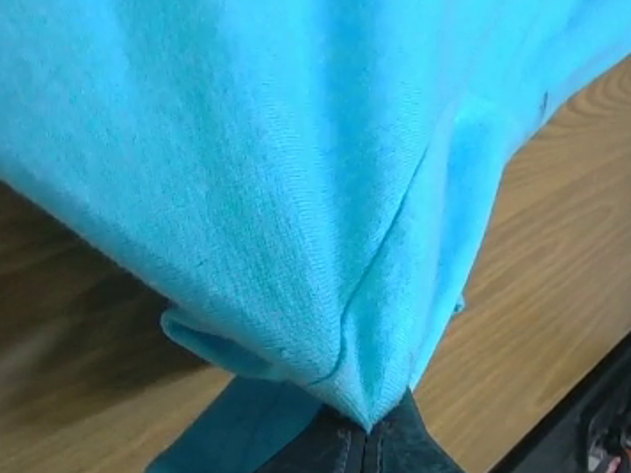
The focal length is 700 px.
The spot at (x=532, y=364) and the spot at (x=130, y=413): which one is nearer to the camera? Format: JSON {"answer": "spot at (x=130, y=413)"}
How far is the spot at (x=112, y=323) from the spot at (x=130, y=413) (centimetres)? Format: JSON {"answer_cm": 2.6}
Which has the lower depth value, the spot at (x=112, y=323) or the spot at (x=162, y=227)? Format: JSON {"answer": "spot at (x=162, y=227)"}
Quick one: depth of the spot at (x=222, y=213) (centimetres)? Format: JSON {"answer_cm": 13.2}
